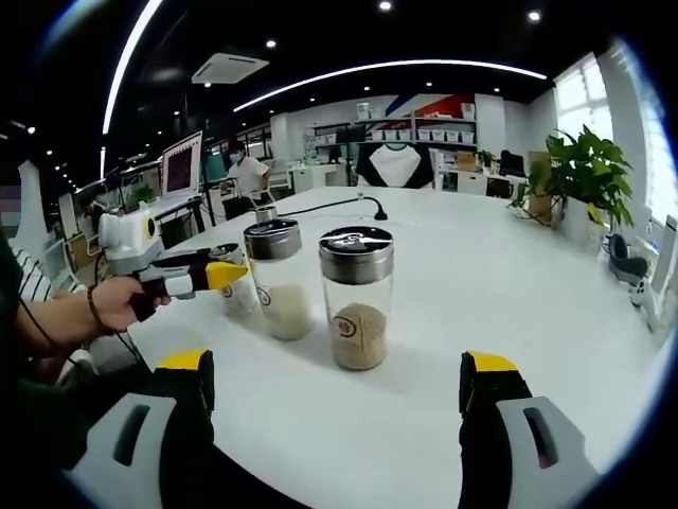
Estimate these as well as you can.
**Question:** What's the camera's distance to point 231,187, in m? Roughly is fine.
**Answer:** approximately 2.2 metres

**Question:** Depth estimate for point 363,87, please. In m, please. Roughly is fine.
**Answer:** approximately 4.3 metres

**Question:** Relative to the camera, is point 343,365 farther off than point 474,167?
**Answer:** no

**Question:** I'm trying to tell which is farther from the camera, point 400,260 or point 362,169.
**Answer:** point 362,169

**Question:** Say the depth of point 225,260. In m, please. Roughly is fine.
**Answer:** approximately 0.2 metres

